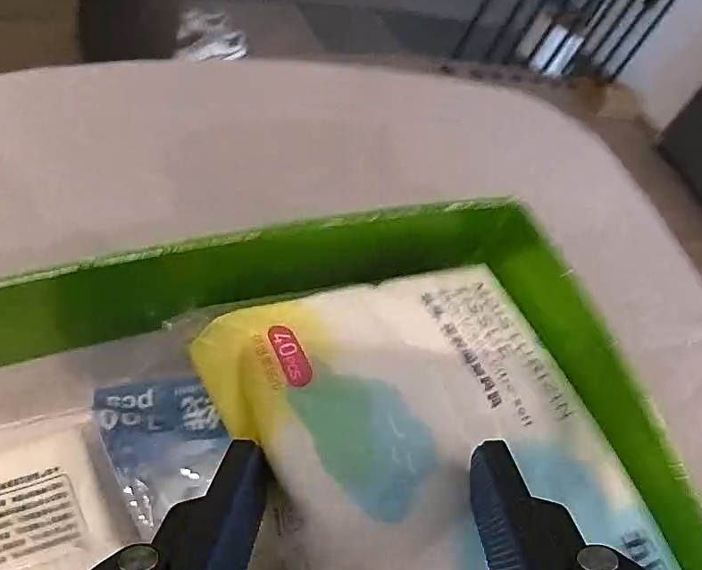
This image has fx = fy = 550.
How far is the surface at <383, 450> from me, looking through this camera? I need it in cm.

12.1cm.

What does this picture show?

A gripper is positioned over a colourful white pack lying in a green bin with other packs.

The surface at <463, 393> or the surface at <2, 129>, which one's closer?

The surface at <463, 393>.

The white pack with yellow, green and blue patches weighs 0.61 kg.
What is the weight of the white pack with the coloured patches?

0.61 kg

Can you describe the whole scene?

A green-sided bin or tray sits on a pale surface with rounded corners, holding several plastic-wrapped packs. Two dark gripper fingers reach in around a white pack with yellow, green and blue patches. A floor and some dark bars are blurred in the background.

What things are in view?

Green bin, plastic-wrapped packs, pale tabletop, gripper fingers, dark bars

